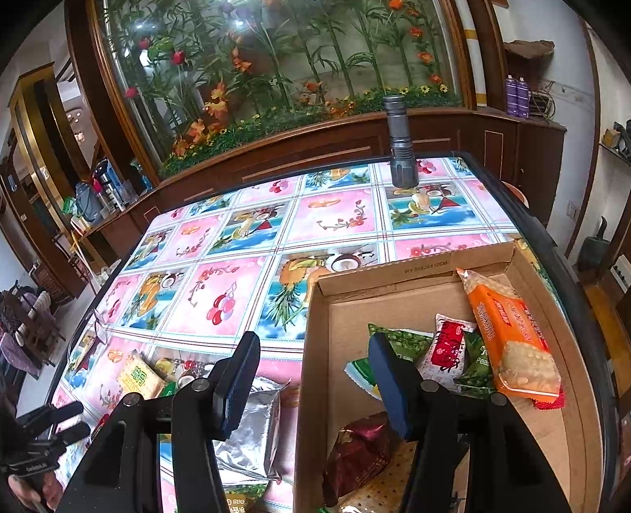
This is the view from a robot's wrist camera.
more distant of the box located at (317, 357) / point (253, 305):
Point (253, 305)
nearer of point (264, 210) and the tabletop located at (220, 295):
The tabletop located at (220, 295)
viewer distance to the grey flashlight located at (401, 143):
338 millimeters
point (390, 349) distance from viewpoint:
96 millimeters
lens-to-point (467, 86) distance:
824 millimeters
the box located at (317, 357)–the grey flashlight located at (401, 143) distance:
327 millimeters
